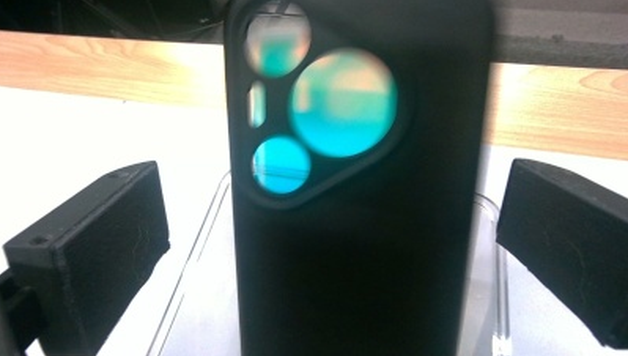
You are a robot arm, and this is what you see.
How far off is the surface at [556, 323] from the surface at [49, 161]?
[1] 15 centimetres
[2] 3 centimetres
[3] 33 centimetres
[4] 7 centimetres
3
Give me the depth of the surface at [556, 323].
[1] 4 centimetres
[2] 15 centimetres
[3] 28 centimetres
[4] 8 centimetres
2
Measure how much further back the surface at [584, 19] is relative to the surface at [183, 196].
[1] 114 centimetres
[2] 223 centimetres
1
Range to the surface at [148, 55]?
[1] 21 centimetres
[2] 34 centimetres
2
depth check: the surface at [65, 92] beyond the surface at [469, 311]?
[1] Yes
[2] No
1
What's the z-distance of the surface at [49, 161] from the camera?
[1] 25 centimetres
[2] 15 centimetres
1
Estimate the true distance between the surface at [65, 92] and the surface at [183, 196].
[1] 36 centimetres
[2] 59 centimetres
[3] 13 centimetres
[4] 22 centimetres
4
